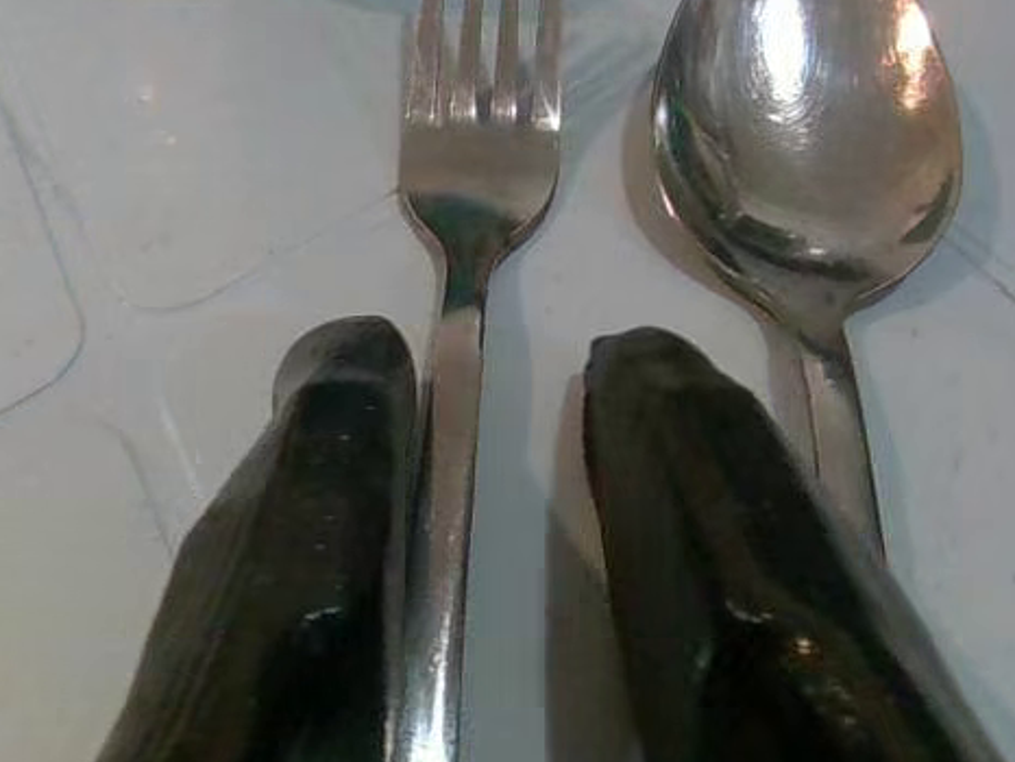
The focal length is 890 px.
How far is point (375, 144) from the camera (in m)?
0.140
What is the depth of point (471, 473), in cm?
9.8
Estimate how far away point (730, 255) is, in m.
0.113
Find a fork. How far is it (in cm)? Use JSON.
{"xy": [475, 131], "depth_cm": 13.4}
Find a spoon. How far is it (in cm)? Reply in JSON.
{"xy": [811, 83], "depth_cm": 11.7}
